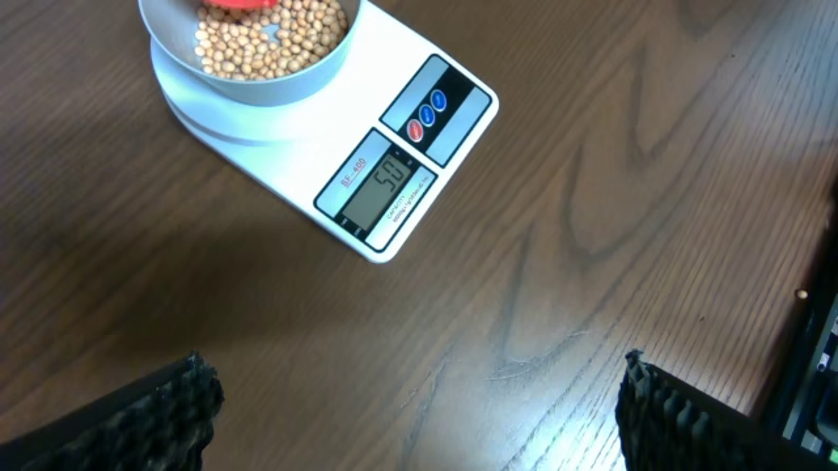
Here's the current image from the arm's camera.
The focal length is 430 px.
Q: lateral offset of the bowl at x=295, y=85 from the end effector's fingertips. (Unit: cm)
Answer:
7.0 cm to the left
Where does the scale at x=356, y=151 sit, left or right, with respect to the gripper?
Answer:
left
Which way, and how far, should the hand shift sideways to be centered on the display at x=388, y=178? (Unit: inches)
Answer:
0.9 in to the left
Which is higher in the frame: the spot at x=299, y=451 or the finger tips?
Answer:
the finger tips
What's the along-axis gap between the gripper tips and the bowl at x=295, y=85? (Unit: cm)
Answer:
17.5 cm
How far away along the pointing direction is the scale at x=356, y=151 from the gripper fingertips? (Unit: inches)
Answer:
8.1 in
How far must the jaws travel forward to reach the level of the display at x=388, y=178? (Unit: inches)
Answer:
7.9 in
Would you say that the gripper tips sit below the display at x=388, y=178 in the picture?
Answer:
yes
